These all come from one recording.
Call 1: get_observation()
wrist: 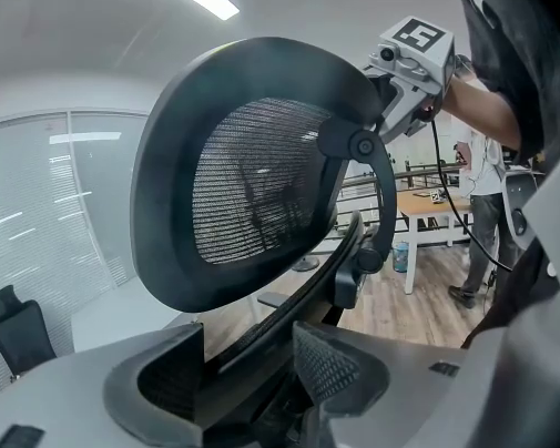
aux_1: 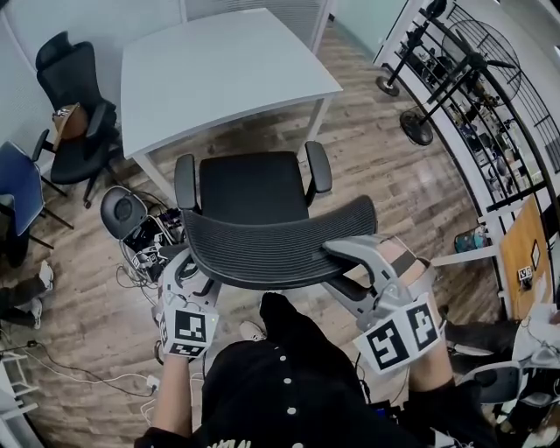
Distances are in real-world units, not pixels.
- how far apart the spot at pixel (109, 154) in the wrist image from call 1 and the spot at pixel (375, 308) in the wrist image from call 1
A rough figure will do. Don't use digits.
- One hundred one inches.
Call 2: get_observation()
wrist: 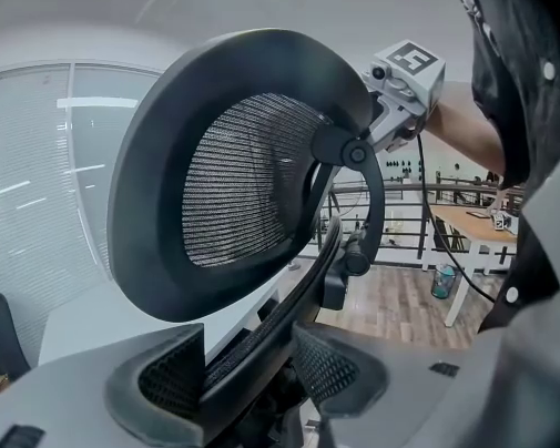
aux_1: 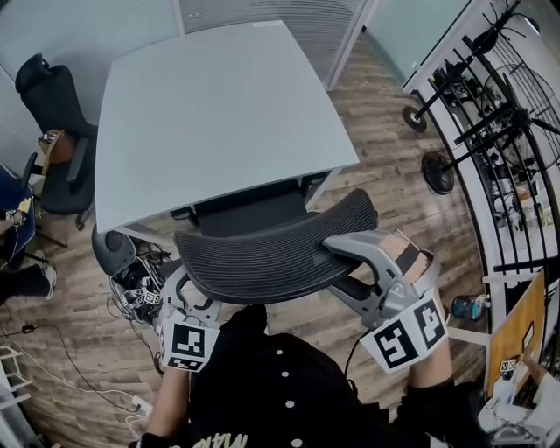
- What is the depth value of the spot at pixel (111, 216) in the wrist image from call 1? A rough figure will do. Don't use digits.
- Thirty-seven inches.
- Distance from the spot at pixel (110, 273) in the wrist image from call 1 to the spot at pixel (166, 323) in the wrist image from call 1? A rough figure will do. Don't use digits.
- Thirty-eight inches.
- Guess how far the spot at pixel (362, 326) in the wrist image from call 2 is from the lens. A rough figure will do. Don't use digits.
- Forty-three inches.
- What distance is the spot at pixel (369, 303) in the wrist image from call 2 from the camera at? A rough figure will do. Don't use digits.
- Fifty-two inches.
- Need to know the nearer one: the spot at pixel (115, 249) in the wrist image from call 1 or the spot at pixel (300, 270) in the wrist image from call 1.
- The spot at pixel (115, 249) in the wrist image from call 1.
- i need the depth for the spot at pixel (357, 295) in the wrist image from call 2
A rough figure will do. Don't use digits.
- Fifty-seven inches.
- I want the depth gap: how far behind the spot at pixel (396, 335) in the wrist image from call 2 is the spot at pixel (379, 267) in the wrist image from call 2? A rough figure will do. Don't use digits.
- Thirty-six inches.
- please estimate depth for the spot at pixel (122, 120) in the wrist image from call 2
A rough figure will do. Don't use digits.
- Thirty inches.
